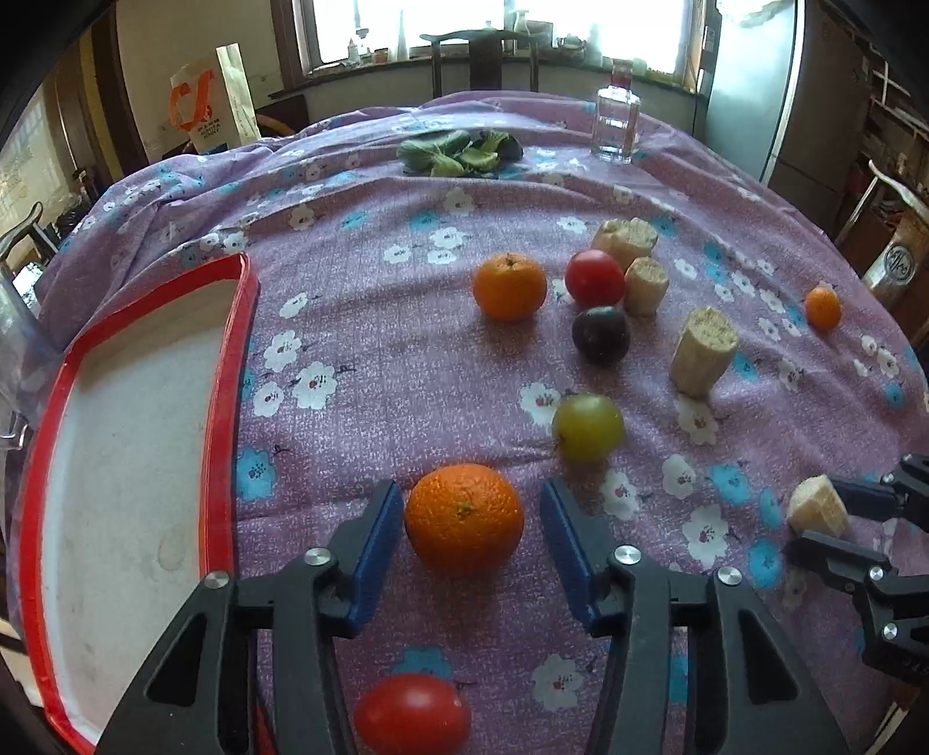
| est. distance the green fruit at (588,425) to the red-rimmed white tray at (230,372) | 15 cm |
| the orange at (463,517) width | 4 cm |
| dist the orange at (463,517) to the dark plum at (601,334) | 10 cm |
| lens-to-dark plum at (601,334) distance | 15 cm |
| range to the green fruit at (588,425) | 12 cm |
